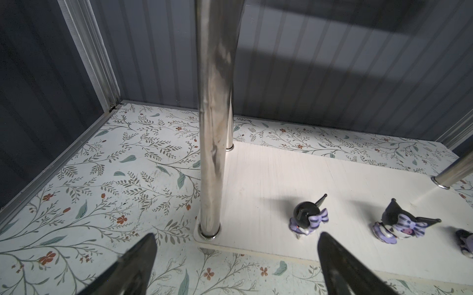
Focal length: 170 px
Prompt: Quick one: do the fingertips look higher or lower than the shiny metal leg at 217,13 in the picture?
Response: lower

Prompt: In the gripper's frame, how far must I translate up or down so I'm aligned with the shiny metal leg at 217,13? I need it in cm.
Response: up by 10.4

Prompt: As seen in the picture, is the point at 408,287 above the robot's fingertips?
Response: no

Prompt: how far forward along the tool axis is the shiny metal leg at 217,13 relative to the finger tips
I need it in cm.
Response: 2.6

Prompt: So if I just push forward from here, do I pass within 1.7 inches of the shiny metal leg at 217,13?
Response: no

